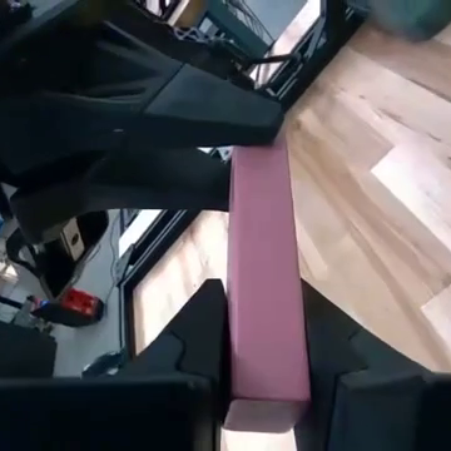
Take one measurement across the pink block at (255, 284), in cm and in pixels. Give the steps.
Actual span ≈ 1.5 cm
Endpoints: (229, 284), (300, 286)
Span in the image = √((300 - 229)² + (286 - 284)²) = 71 px
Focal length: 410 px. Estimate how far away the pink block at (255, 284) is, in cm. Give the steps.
Depth = focal length · actual span / span in the image = 410 · 1.5 / 71 = 8.7 cm
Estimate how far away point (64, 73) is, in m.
0.115
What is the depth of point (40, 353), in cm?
333.7
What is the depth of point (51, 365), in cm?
333.2
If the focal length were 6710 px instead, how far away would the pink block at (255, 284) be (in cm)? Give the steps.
Depth = focal length · actual span / span in the image = 6710 · 1.5 / 71 = 141.8 cm
